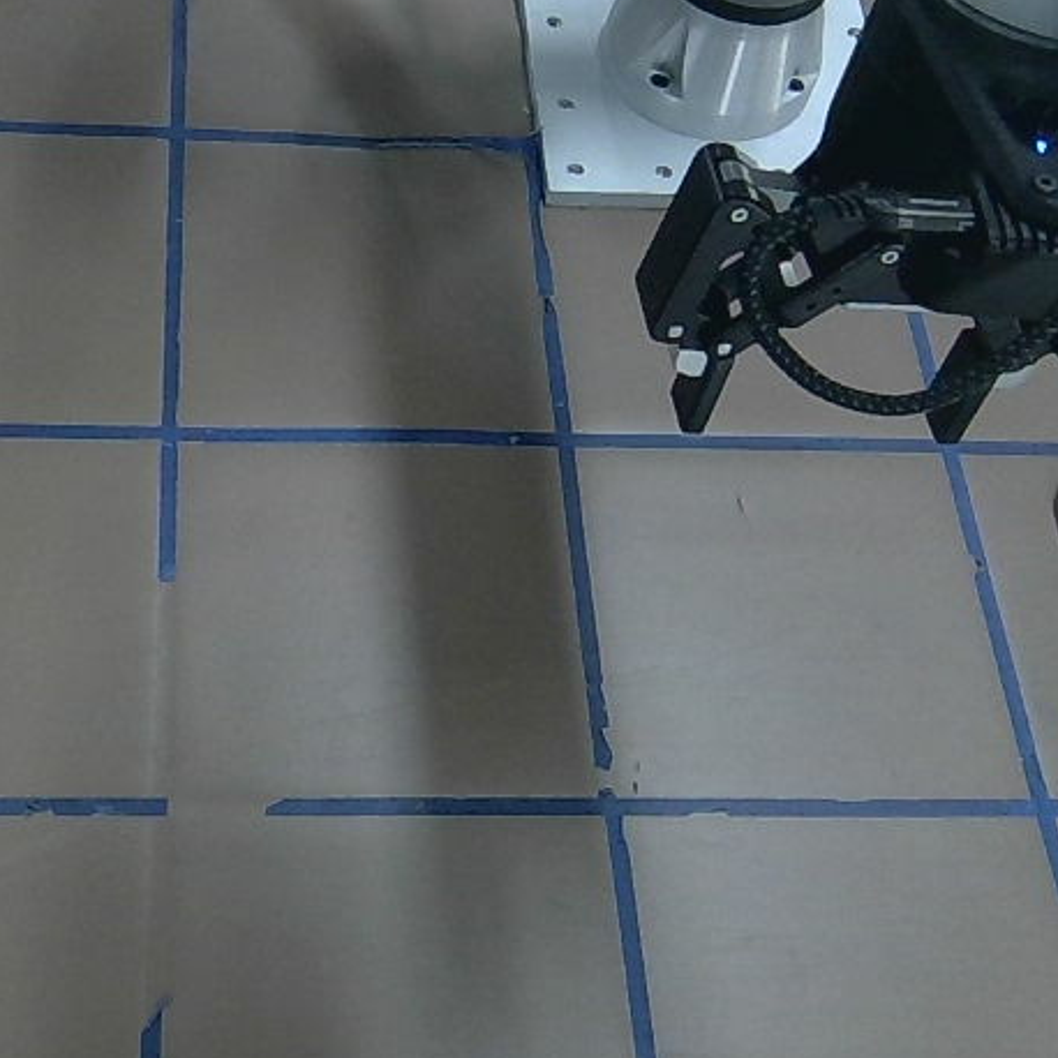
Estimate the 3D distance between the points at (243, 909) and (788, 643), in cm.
34.6
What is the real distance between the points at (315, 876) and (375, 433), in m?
0.286
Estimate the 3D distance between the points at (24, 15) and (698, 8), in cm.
46.6
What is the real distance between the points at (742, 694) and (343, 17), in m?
0.565
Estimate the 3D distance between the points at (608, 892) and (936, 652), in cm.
24.8
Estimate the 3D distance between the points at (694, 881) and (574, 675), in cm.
13.1
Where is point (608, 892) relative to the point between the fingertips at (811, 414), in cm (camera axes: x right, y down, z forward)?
-1.8, 22.3, 27.4
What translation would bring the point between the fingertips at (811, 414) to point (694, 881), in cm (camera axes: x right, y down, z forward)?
2.8, 21.8, 27.9
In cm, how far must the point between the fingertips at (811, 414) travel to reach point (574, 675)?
35.8
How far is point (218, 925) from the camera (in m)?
0.824
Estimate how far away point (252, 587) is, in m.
0.919
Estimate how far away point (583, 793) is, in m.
0.866
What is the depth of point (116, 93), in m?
1.102
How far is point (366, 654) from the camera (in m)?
0.901
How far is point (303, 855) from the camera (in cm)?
84.0
